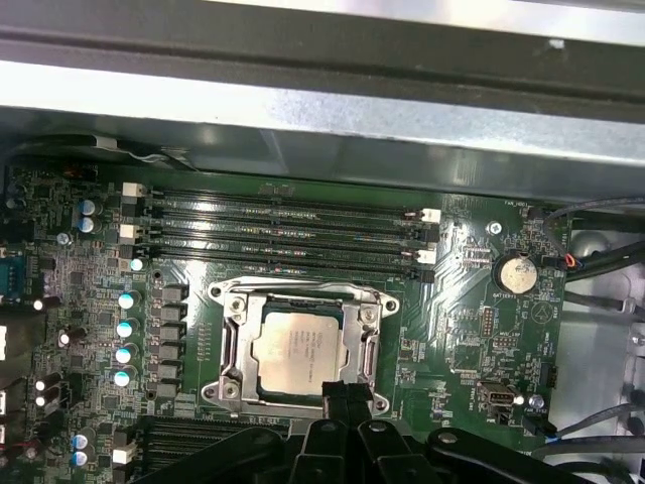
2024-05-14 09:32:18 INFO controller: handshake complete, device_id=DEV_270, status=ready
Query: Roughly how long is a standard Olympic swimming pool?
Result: 50 metres
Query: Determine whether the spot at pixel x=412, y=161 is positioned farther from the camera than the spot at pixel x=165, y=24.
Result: yes
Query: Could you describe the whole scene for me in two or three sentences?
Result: A green computer motherboard sits inside a metal case, with a silver processor held in a metal frame near the middle and long dark memory slots beside it. Black cables run along the right side, next to a round coin-cell battery on the board. A black gripper reaches in from the bottom of the view.
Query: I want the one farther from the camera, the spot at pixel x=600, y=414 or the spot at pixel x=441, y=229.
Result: spot at pixel x=441, y=229
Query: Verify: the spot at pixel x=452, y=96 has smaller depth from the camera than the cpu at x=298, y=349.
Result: yes
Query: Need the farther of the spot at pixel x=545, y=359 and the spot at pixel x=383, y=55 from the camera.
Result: spot at pixel x=545, y=359
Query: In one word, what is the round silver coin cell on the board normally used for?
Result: Power
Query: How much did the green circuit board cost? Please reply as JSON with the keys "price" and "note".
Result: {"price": null, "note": "The photo doesn't show what the board cost, so I can't tell."}
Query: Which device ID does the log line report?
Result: DEV_270
